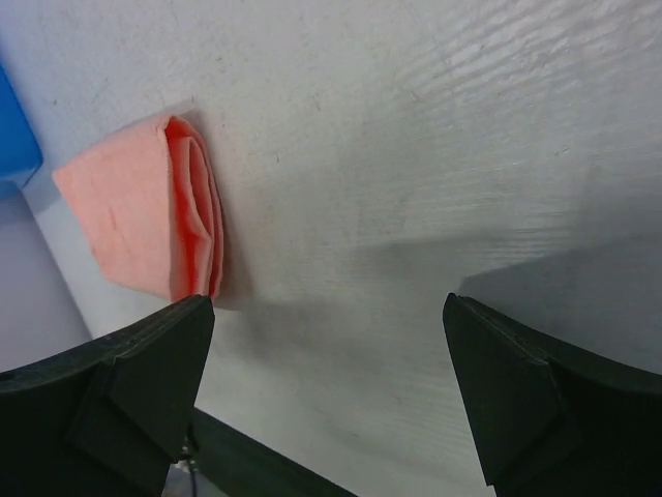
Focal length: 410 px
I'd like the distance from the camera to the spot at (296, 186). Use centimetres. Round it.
It's roughly 19 cm from the lens.
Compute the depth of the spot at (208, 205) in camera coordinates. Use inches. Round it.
About 9 in from the camera.
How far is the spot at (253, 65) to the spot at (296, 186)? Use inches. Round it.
I'd say 2 in.
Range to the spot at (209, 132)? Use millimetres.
Its depth is about 226 mm.
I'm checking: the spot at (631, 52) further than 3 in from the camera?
Yes.
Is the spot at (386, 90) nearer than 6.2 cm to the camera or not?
No.
